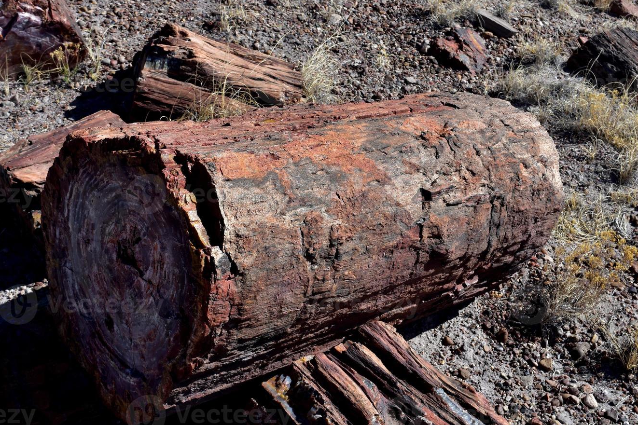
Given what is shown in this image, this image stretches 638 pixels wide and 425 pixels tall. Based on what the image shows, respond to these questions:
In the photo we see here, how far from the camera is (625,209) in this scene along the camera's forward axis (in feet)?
13.8

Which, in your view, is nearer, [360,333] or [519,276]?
[360,333]

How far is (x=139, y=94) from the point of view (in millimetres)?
3832

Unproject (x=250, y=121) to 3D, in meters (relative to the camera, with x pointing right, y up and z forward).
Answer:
(-0.29, 0.38, 2.61)

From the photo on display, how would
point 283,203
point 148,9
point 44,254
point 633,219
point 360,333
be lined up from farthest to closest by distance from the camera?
point 148,9
point 633,219
point 44,254
point 360,333
point 283,203

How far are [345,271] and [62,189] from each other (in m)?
1.23

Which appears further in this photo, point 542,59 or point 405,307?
point 542,59

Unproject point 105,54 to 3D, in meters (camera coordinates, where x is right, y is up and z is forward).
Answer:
(-1.59, 1.18, 4.63)

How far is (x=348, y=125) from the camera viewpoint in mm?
2540

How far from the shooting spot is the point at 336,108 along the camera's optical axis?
114 inches

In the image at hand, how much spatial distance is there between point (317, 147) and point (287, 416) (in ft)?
3.28

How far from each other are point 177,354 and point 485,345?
1.81 m

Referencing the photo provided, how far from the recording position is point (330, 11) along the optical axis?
18.1 feet

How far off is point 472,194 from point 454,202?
0.11 meters

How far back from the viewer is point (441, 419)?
2347 mm

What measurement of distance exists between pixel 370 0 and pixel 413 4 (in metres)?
0.40

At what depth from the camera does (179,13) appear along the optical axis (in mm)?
5139

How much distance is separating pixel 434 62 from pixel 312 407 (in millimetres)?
3692

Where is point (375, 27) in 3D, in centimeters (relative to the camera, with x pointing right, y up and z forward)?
(49, 163, 549)

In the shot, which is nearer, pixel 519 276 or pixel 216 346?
pixel 216 346

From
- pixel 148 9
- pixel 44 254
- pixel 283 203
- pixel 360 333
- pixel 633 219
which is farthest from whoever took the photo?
pixel 148 9

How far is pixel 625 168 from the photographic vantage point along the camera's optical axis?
4.39 meters

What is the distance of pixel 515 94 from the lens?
5112 millimetres
